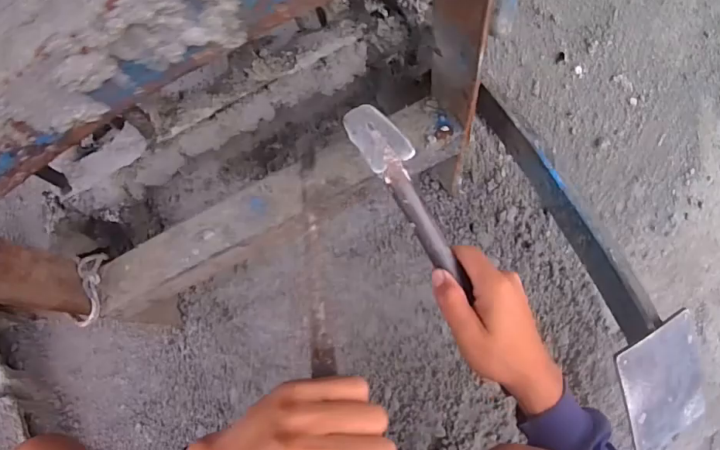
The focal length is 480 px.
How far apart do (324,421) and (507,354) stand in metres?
0.182

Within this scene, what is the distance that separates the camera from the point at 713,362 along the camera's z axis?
566 mm

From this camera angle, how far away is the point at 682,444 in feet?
1.785

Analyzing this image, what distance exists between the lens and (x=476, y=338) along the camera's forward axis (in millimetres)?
342

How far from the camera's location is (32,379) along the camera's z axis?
0.664m

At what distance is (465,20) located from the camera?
0.991 feet

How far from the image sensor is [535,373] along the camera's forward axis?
33.7cm

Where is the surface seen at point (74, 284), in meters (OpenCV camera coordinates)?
(-0.284, 0.063, 0.410)

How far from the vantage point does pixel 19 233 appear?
2.565 feet

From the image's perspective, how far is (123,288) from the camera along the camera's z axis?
44.2 cm

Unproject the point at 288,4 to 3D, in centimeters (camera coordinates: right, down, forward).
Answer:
(-3.0, -9.6, 19.0)

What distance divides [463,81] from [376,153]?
0.381 feet

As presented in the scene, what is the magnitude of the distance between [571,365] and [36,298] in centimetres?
64.1

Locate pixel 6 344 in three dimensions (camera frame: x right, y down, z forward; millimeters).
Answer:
(-626, 225, 655)

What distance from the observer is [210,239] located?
44.4cm
